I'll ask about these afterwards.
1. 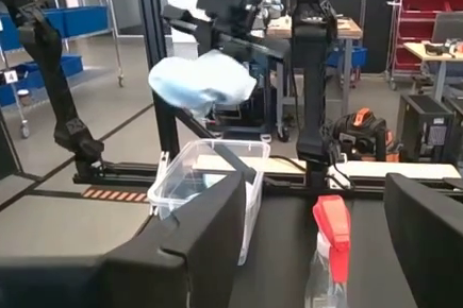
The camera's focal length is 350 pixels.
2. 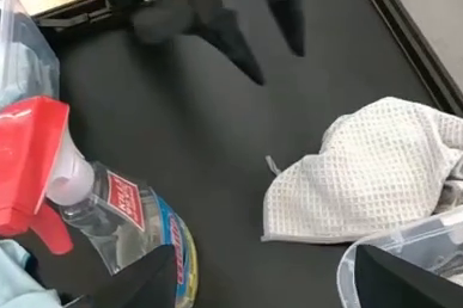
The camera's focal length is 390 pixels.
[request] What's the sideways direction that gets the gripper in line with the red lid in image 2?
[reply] Left.
